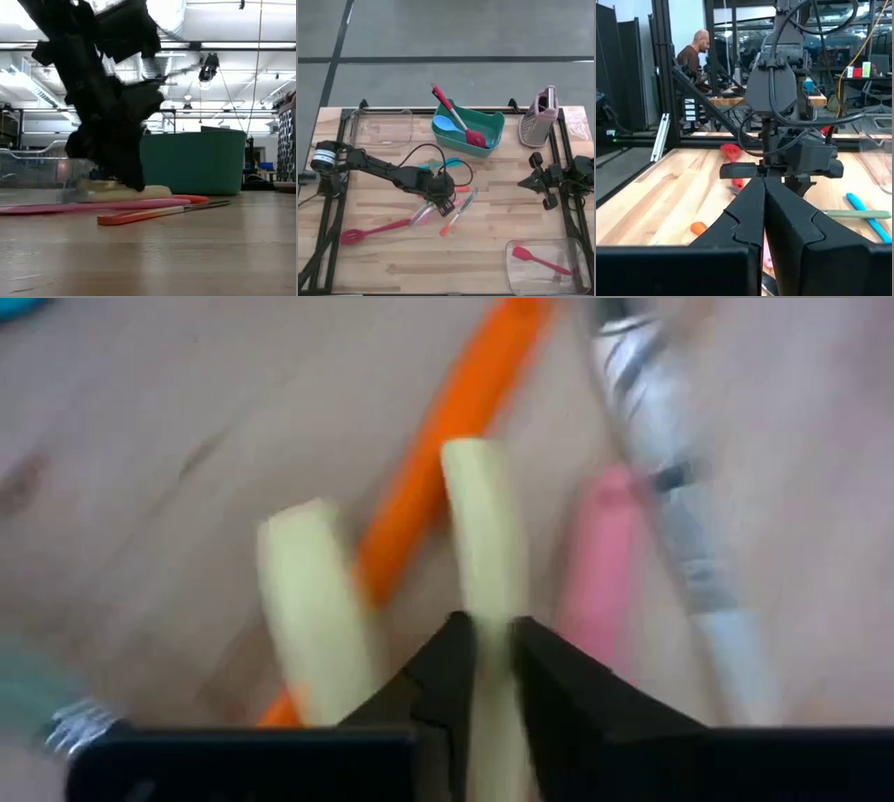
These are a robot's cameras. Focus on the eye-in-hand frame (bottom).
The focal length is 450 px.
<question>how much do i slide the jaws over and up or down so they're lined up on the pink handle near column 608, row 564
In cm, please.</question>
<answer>3.3 centimetres to the right; 1.1 centimetres up</answer>
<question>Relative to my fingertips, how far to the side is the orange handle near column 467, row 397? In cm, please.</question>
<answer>0.6 centimetres to the left</answer>
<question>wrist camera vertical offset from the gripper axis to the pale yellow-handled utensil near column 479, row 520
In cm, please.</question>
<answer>2.5 centimetres up</answer>
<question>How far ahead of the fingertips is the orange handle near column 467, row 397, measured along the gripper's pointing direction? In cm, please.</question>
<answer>about 2.9 centimetres</answer>
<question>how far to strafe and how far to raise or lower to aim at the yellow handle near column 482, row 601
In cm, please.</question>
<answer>0.3 centimetres to the left; 0.8 centimetres up</answer>
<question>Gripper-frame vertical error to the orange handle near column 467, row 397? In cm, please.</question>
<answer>5.4 centimetres up</answer>
